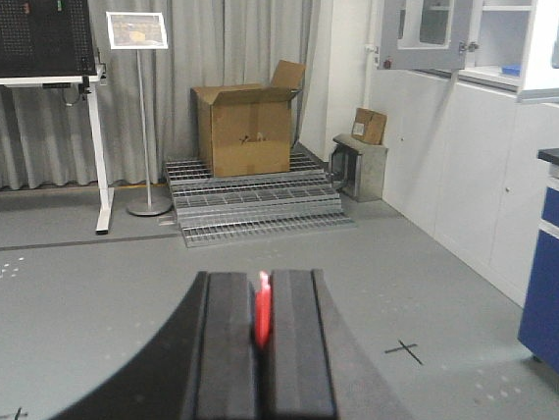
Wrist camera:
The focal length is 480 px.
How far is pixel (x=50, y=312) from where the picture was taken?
Estimated at 1.90 meters.
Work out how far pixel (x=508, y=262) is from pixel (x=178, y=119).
Looks like 2.12 meters.
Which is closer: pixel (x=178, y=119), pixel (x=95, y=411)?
Pixel (x=95, y=411), by the look of it.
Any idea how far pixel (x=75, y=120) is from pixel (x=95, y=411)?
It's about 3.16 meters.
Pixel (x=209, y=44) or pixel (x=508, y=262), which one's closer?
That would be pixel (x=508, y=262).
